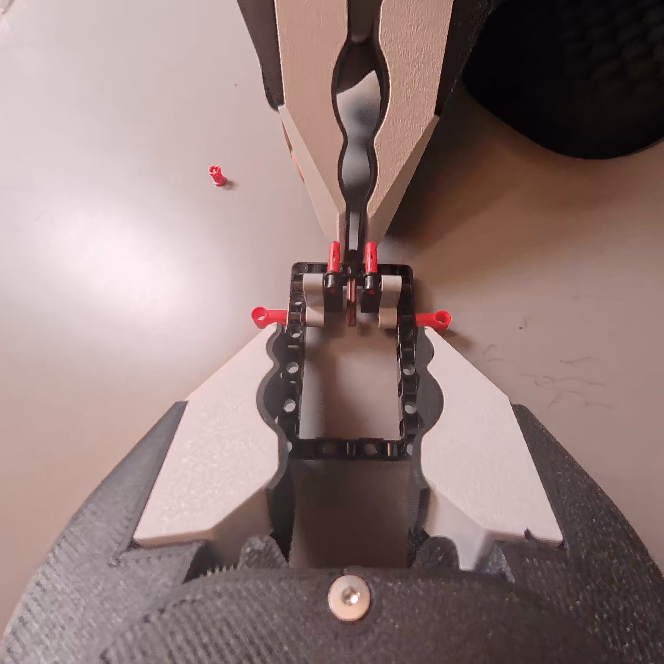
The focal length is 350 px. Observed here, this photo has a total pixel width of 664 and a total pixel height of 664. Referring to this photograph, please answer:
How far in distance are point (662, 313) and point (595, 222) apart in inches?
2.19

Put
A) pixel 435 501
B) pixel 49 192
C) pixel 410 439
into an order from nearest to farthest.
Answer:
1. pixel 435 501
2. pixel 410 439
3. pixel 49 192

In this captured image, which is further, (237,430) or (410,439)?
(410,439)

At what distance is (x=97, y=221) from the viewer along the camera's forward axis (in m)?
0.21

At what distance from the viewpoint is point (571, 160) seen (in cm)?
19.4

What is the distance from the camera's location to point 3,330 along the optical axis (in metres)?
0.19

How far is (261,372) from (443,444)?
5.6 cm

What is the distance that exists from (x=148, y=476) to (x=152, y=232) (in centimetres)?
16.9

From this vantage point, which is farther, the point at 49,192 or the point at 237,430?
the point at 49,192

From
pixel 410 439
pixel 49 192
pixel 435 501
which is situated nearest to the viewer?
pixel 435 501

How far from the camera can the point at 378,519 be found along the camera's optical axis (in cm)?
13.1

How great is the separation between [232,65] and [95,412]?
0.788 ft

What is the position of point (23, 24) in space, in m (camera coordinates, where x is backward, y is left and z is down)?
(-0.302, 0.235, -0.232)

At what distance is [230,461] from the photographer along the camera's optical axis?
7.5 centimetres

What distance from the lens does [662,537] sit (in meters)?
0.12

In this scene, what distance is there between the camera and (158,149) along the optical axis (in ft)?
0.76

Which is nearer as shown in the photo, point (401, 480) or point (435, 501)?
point (435, 501)

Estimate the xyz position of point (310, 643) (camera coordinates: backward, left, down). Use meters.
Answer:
(-0.042, 0.003, 0.041)

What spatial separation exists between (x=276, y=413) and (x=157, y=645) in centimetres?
6.5

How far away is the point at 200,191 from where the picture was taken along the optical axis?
0.701 feet

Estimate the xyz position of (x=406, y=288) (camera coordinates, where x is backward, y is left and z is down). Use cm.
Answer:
(-15.7, -3.4, -1.8)

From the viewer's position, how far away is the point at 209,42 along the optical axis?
0.888 feet

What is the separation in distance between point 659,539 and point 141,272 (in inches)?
10.23
